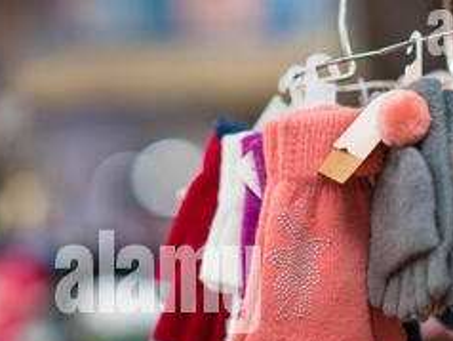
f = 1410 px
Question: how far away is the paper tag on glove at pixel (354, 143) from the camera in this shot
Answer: 872 millimeters

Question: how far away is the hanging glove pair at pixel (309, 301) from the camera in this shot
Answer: 897 millimeters

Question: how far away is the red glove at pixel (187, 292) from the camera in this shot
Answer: 998 millimeters

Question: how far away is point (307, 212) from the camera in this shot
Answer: 900 millimeters

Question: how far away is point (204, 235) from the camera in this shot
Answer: 998 millimeters

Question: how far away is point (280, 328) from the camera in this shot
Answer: 898 millimeters

